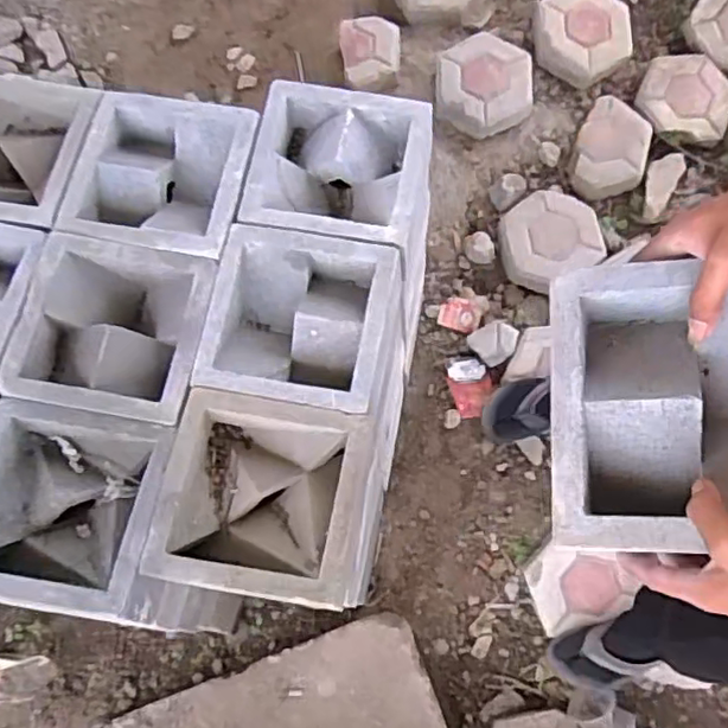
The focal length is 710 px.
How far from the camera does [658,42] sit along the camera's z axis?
1.557m

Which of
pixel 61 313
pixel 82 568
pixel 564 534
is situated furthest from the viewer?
pixel 61 313

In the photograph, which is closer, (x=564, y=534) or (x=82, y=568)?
(x=564, y=534)

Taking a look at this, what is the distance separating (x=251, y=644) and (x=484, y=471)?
20.46 inches

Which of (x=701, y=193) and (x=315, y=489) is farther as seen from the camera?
(x=701, y=193)

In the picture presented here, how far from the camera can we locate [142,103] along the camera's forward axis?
0.909 m

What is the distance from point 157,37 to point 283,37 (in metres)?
0.280

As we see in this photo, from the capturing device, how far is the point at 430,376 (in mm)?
1391

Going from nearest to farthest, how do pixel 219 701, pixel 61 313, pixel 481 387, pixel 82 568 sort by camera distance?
pixel 82 568
pixel 61 313
pixel 219 701
pixel 481 387

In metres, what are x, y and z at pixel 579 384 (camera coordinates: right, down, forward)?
(0.151, 0.015, 0.488)

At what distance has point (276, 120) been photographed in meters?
0.913

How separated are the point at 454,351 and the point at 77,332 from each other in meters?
0.748

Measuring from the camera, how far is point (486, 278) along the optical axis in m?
1.446

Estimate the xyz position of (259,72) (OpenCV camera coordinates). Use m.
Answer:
(-0.224, -0.634, 1.624)

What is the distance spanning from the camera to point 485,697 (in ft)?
3.997

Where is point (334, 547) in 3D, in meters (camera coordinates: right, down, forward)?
(-0.029, 0.188, 0.726)

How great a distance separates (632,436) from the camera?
486 millimetres

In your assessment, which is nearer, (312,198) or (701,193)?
(312,198)

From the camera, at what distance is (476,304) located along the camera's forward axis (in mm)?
1427

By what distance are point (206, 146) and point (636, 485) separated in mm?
658

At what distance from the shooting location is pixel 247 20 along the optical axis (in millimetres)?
1662

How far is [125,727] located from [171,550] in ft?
1.937

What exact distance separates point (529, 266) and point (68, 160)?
85.9 cm
